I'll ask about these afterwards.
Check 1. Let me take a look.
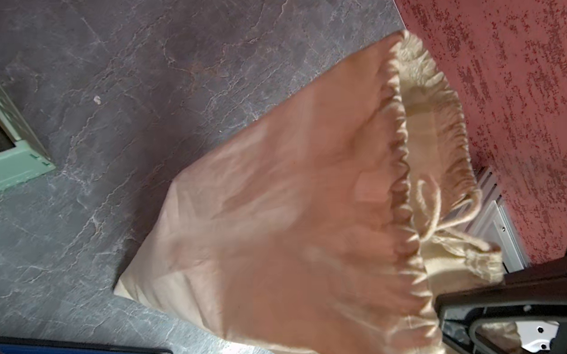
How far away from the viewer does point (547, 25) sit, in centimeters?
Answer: 41.4 cm.
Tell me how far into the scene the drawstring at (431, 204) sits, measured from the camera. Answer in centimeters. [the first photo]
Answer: 11.0 cm.
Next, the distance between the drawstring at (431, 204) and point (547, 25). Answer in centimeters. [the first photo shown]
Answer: 50.3 cm.
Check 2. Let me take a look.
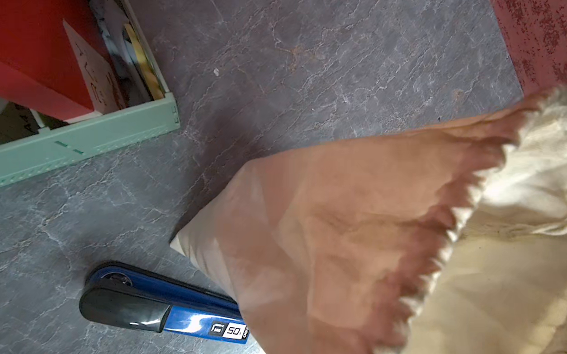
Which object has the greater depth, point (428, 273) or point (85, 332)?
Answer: Point (85, 332).
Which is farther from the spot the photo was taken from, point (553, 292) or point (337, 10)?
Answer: Point (337, 10).
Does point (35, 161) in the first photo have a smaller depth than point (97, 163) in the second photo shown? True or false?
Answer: True.
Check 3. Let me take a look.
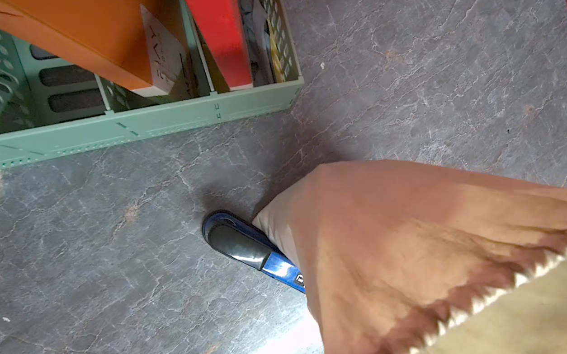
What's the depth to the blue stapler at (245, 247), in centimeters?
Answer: 31.2 cm.
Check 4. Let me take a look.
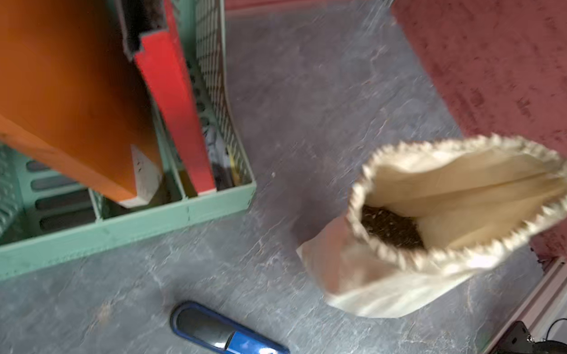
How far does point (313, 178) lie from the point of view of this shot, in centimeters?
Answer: 51.7 cm.
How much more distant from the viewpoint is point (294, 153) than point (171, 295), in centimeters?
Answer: 12.2 cm.
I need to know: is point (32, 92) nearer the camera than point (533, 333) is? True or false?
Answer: True.
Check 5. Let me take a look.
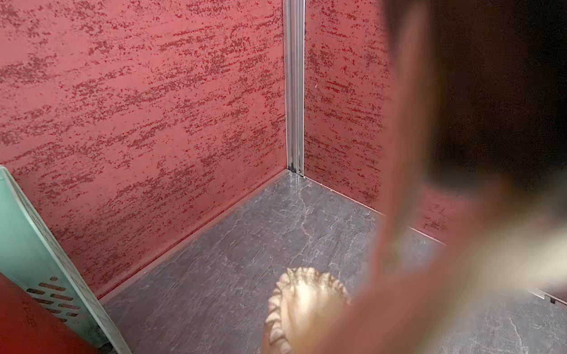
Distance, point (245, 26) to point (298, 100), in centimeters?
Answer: 20.2 cm.
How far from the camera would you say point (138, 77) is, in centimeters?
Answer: 48.9 cm.
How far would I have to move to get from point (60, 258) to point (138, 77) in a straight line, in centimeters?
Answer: 27.0 cm.
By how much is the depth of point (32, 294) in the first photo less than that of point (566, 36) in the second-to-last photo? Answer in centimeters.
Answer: 19.4 cm.
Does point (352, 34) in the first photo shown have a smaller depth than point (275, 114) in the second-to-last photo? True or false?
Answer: True.
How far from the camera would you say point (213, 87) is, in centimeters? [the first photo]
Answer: 37.8 cm.
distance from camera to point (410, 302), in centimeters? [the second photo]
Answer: 6.9 cm.
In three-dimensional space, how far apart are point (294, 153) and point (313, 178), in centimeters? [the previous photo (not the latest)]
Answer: 5.1 cm.
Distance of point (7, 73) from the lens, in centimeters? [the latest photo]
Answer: 38.8 cm.
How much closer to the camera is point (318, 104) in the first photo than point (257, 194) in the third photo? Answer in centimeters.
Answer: 22.6 cm.
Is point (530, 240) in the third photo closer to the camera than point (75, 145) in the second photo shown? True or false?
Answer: True.
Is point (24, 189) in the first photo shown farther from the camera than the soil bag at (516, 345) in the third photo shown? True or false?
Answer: True.
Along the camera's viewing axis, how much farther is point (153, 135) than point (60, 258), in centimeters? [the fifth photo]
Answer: 22.8 cm.
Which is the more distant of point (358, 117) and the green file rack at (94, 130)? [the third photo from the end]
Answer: Point (358, 117).
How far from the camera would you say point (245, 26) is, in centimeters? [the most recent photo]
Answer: 60.2 cm.
